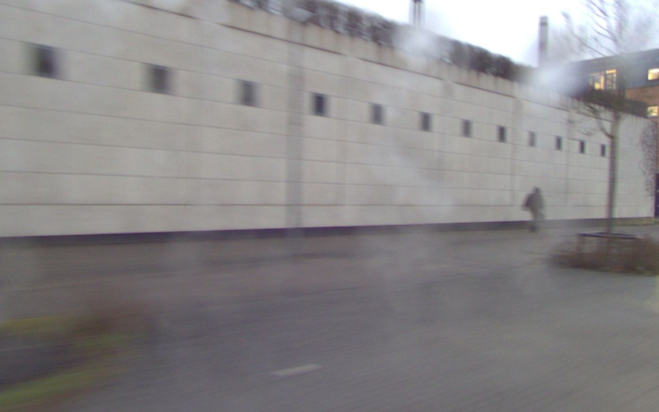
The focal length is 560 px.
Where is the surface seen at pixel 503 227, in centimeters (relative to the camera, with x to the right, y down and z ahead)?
(657, 78, 2155)

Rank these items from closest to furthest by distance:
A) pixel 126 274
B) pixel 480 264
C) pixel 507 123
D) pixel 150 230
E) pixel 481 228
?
pixel 126 274
pixel 480 264
pixel 150 230
pixel 481 228
pixel 507 123

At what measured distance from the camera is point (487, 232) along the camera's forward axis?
18647mm

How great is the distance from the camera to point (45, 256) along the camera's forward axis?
911 centimetres

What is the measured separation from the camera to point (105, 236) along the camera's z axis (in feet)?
37.6

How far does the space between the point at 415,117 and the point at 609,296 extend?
10951 millimetres

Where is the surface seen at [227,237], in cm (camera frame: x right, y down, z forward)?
(-248, 73, 1343)

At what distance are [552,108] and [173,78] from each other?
58.8 ft

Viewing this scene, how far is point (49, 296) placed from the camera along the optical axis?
629cm

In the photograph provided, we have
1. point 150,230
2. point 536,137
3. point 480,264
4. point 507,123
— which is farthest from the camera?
point 536,137

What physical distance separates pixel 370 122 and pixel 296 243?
561 centimetres

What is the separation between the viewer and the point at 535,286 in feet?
28.5

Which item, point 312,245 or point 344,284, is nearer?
point 344,284

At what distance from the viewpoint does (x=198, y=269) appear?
339 inches

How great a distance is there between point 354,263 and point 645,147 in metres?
28.1

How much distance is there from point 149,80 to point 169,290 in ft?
21.4

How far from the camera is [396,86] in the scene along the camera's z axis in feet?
57.9

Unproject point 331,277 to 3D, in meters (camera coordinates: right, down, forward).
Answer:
(0.03, 1.05, 8.51)

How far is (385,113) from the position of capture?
17.4 metres

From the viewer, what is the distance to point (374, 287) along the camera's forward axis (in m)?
7.90

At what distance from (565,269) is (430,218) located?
836 centimetres

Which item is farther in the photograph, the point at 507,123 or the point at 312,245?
the point at 507,123

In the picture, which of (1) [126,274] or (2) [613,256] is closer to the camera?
(1) [126,274]
